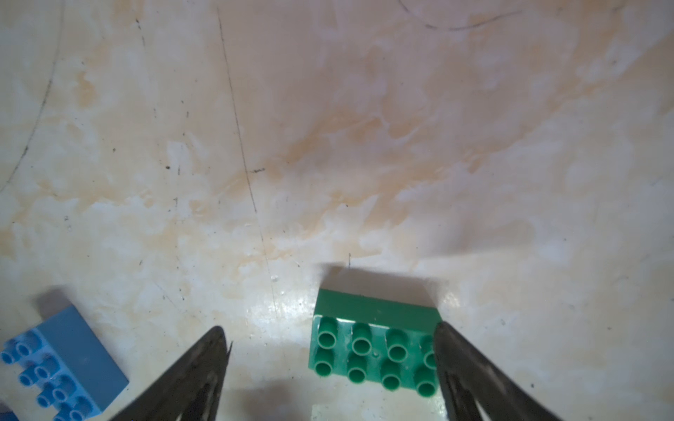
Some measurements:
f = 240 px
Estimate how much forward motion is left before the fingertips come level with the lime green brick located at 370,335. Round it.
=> 1 cm.
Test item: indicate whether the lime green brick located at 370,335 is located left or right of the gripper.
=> Right.
